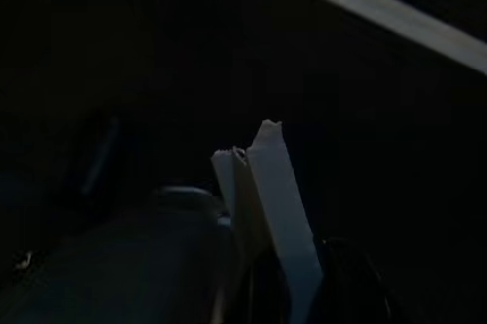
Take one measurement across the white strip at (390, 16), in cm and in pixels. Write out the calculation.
True span ≈ 4.2 cm
Opposite edges: (385, 28), (399, 0)
Span in the image = √((399 − 385)² + (28 − 0)²) = 31 px
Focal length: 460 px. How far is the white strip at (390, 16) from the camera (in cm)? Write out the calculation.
Distance = focal length × true span ÷ span in the image = 460 × 4.2 ÷ 31 = 62.3 cm
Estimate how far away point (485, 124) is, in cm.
62.8
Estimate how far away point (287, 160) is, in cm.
8.8
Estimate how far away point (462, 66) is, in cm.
61.7
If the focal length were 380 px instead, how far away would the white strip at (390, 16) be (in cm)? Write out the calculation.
Distance = focal length × true span ÷ span in the image = 380 × 4.2 ÷ 31 = 51.5 cm
